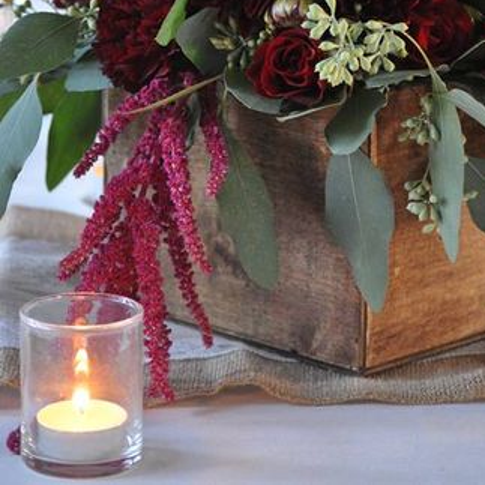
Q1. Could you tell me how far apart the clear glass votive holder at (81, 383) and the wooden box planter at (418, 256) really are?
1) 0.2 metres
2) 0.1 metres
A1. 1) 0.2 metres

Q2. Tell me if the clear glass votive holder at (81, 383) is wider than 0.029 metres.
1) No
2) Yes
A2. 2) Yes

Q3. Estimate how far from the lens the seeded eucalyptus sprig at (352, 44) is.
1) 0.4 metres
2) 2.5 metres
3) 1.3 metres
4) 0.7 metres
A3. 3) 1.3 metres

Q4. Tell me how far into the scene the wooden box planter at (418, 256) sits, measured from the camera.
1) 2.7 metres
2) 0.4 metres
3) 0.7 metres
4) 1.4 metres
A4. 4) 1.4 metres

